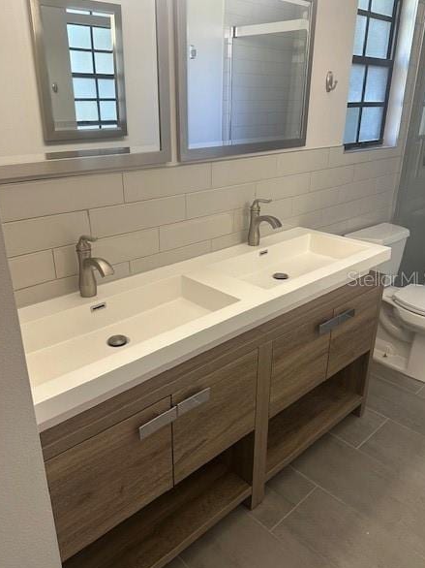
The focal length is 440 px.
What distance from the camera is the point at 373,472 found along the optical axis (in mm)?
1897

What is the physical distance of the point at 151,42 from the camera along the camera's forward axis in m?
1.38

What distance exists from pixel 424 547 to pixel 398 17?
2.68 metres

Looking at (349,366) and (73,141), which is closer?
(73,141)

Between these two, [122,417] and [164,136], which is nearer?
[122,417]

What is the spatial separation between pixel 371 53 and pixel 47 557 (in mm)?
2815

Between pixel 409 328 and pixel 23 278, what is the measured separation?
1.99 meters

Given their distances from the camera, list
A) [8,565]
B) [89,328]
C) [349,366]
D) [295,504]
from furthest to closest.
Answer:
1. [349,366]
2. [295,504]
3. [89,328]
4. [8,565]

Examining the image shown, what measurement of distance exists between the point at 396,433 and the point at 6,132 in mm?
2030

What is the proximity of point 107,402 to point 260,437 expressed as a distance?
2.42 ft

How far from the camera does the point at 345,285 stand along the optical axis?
1752 millimetres

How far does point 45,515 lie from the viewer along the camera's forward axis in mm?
836

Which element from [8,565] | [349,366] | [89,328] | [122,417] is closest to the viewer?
[8,565]

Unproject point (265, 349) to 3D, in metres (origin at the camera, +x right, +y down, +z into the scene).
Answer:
(0.17, 0.21, 1.46)

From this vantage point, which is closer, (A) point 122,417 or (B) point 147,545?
(A) point 122,417

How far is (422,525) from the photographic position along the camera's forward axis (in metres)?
1.66

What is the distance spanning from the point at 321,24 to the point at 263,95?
466 millimetres

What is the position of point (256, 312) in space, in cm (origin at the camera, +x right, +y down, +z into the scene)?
(13, 8, 133)

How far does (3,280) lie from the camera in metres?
0.64

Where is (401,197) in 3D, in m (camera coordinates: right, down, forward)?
(1.23, -0.57, 2.92)

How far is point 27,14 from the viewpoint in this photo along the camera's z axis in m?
1.11

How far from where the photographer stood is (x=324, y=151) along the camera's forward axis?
2.23m

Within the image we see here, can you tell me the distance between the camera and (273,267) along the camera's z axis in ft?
6.33
